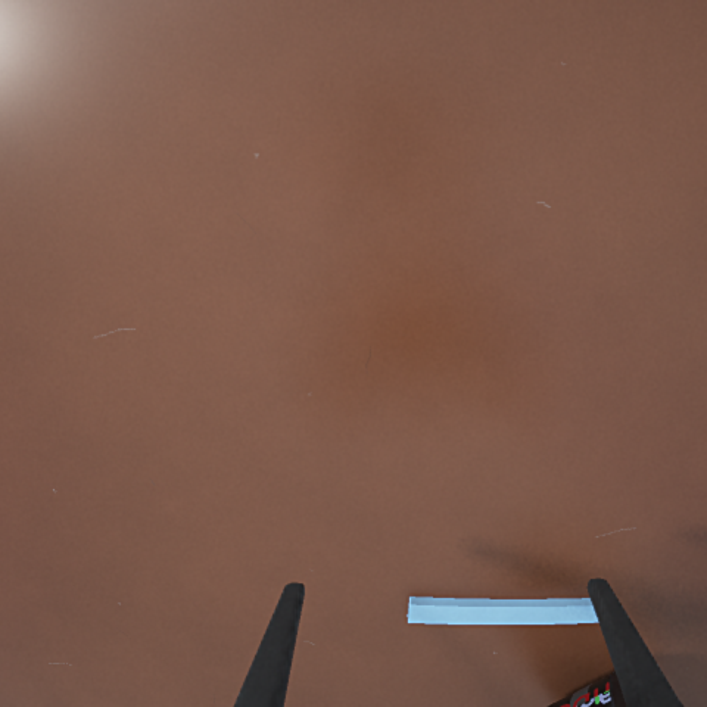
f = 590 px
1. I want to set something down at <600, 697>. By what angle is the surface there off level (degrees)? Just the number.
63
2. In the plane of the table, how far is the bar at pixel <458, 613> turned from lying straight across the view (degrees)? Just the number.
3
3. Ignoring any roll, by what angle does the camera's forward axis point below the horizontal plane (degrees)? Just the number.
69
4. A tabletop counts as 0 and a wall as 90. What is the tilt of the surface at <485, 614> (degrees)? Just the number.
1
